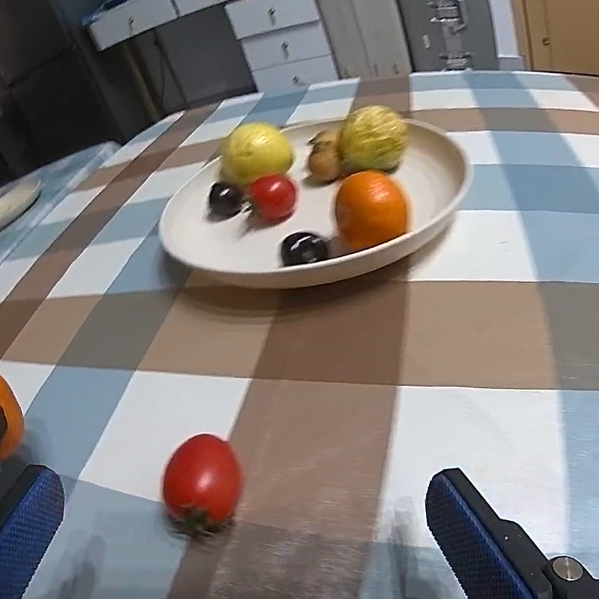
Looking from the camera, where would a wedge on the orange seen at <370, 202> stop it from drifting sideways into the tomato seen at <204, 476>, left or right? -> Left
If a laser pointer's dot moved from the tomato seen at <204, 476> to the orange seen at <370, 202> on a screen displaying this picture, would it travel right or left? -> Right
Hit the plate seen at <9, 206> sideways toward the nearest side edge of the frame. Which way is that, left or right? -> Left
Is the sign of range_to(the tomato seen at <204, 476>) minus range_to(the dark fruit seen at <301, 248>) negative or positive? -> Negative
